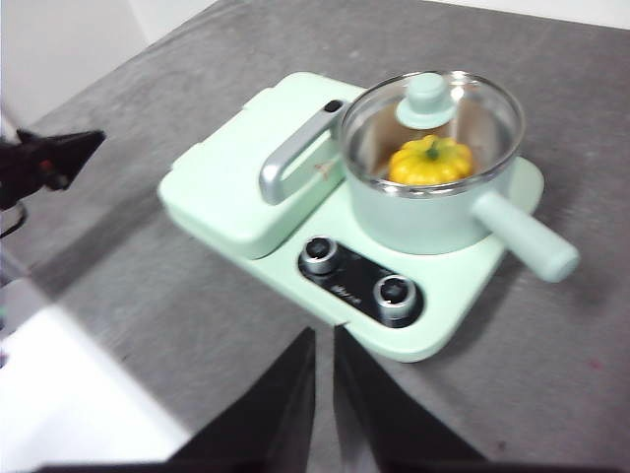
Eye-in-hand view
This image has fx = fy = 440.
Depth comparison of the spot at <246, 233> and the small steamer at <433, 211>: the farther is the spot at <246, 233>.
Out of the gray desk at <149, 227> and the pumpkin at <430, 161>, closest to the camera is the pumpkin.
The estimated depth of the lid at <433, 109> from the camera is 0.373m.
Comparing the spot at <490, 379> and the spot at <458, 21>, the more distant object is the spot at <458, 21>.
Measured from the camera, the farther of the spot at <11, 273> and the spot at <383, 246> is the spot at <11, 273>.
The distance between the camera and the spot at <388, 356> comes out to 0.374m.
